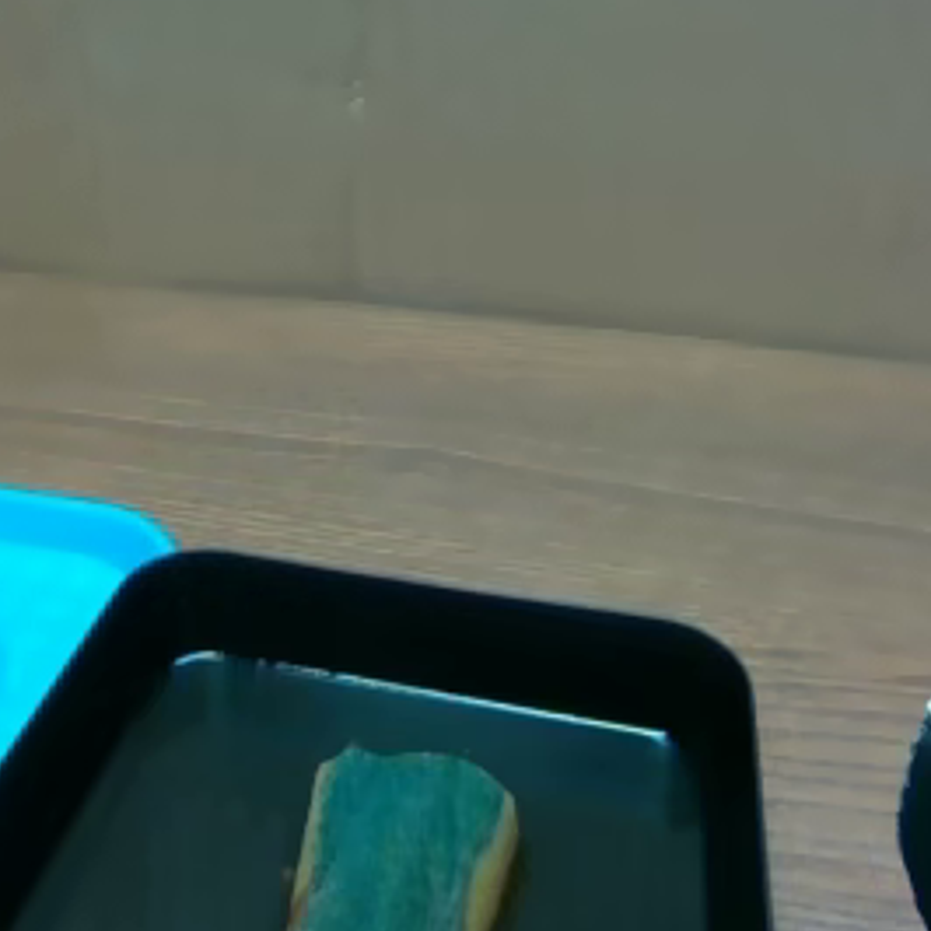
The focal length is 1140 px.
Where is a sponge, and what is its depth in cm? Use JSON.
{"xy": [414, 820], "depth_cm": 27.8}
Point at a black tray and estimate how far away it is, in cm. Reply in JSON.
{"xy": [260, 663], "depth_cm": 36.9}
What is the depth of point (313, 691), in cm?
35.9
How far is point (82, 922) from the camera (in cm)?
28.4
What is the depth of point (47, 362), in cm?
58.1
